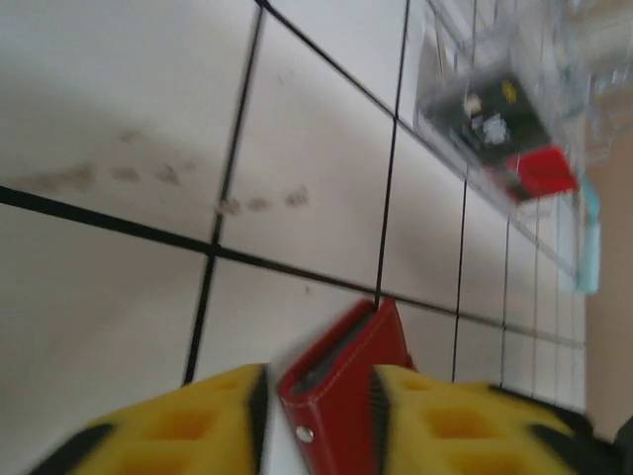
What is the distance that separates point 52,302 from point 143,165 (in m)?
0.04

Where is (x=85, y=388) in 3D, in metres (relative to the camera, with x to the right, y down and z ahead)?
(-0.061, 0.039, 0.103)

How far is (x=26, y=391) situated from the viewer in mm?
93

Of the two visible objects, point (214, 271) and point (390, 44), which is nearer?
point (214, 271)

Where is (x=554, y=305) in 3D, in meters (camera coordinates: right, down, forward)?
(0.296, 0.081, 0.479)

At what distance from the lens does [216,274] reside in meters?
0.13

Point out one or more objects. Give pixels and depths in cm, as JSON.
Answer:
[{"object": "small metal stud", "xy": [304, 432], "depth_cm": 14.5}]

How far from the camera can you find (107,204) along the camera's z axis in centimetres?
10.9

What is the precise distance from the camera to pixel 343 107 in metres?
0.19

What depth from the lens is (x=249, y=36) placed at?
5.82 inches

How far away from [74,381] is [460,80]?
232 mm

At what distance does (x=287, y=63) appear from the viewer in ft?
0.53

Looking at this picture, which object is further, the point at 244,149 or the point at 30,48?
the point at 244,149

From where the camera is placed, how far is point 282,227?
0.512 feet

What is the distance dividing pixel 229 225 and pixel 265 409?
6.8cm

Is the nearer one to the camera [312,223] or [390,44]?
[312,223]

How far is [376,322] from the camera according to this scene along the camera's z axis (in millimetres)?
177

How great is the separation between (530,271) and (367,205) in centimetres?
29.5
